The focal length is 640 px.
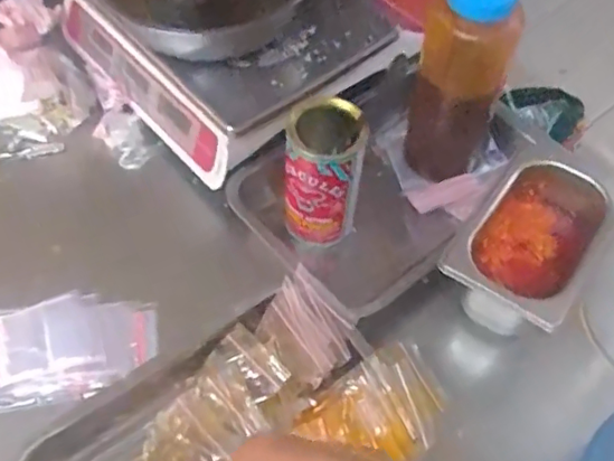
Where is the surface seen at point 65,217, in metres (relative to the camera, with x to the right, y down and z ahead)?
(-0.277, -0.015, 0.741)

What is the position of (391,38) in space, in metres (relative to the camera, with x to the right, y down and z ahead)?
(0.093, -0.210, 0.699)

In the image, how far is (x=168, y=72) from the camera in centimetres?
66.8

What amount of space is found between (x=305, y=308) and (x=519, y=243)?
22.3cm

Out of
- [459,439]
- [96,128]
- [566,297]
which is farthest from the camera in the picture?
[96,128]

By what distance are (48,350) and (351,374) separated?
0.937 ft

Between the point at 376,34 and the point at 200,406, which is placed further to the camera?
the point at 376,34

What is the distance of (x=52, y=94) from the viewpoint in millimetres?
727

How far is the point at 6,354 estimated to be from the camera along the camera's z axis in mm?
600

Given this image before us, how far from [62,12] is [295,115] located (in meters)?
0.395

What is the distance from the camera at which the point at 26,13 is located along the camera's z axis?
0.737 m

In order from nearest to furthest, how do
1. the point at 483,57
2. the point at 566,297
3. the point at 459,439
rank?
the point at 566,297 → the point at 483,57 → the point at 459,439

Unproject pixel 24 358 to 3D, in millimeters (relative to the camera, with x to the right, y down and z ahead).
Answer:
(-261, 118, 596)

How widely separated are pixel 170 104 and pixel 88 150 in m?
0.118

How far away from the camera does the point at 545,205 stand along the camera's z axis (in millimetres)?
622

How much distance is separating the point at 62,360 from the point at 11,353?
0.052 metres

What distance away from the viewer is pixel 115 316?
2.036ft

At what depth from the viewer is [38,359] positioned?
0.595 metres

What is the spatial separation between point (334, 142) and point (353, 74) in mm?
145

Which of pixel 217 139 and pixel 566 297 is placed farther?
pixel 217 139

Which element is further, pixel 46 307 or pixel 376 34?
pixel 376 34

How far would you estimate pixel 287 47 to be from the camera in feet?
2.229

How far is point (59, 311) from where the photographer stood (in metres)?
0.616
